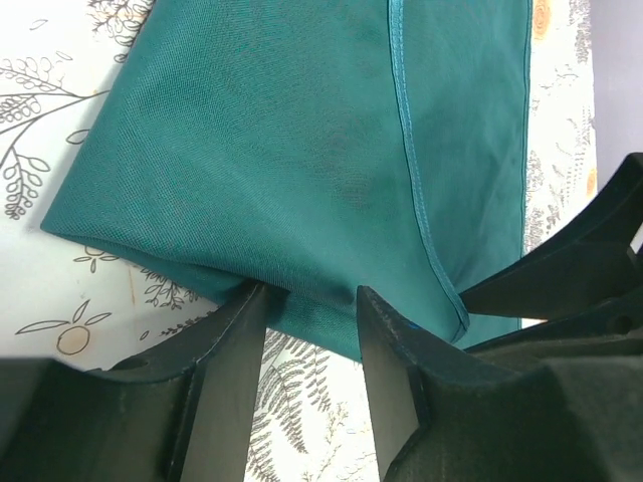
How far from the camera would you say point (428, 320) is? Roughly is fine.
22 cm

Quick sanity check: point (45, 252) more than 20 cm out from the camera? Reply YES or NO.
NO

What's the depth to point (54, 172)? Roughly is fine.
10 cm

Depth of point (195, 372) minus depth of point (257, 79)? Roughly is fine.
-7 cm

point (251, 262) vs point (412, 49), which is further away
point (412, 49)

